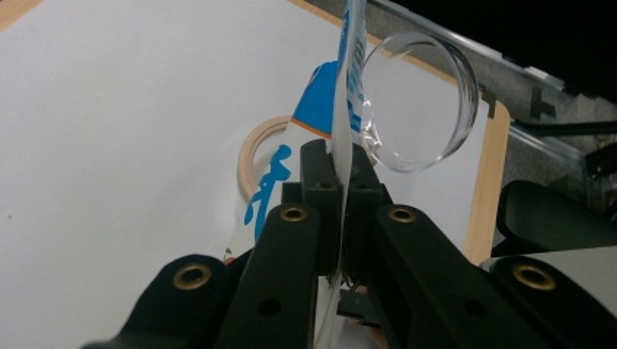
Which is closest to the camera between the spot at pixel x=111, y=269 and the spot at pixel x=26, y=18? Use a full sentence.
Looking at the spot at pixel x=111, y=269 and the spot at pixel x=26, y=18, what sits nearer the lens is the spot at pixel x=111, y=269.
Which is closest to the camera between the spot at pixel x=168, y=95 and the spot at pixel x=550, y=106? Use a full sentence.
Looking at the spot at pixel x=168, y=95 and the spot at pixel x=550, y=106, what sits nearer the lens is the spot at pixel x=168, y=95.
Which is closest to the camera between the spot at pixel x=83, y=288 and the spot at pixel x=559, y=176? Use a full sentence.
Looking at the spot at pixel x=83, y=288 and the spot at pixel x=559, y=176, what sits nearer the lens is the spot at pixel x=83, y=288.
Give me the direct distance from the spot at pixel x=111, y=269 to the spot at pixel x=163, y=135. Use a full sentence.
In the real scene, the spot at pixel x=111, y=269 and the spot at pixel x=163, y=135 are separated by 0.124 m, point to point.
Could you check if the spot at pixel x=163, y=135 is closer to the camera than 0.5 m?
Yes
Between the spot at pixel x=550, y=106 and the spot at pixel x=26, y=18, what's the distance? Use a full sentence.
The estimated distance from the spot at pixel x=26, y=18 to the spot at pixel x=550, y=106 is 1.773 m.
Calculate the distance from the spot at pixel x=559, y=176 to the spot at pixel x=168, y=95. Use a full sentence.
Measured point to point, the spot at pixel x=559, y=176 and the spot at pixel x=168, y=95 are 1.536 m apart.
